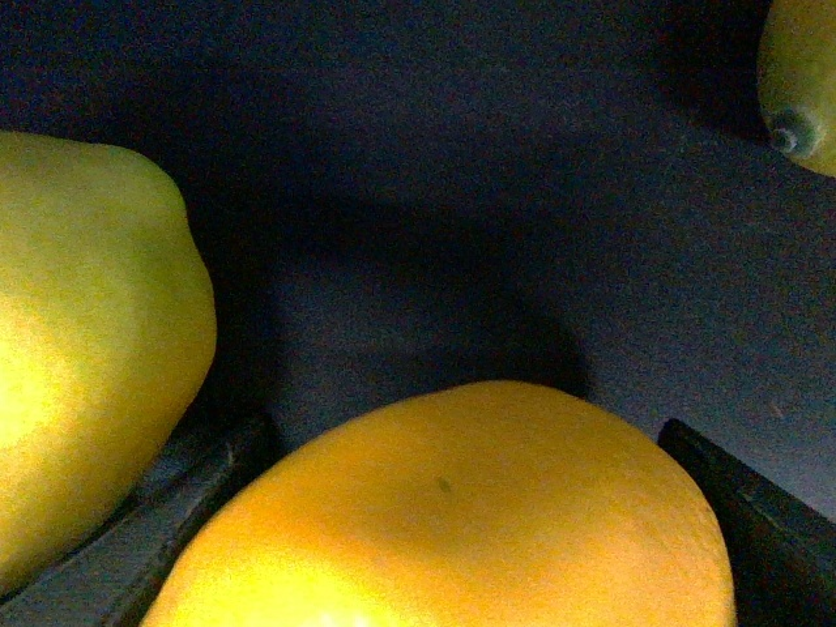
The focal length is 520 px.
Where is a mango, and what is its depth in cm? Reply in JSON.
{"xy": [446, 521], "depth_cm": 5.8}
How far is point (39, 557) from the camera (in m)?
0.07
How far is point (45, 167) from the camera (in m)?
0.07
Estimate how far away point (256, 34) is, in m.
0.11
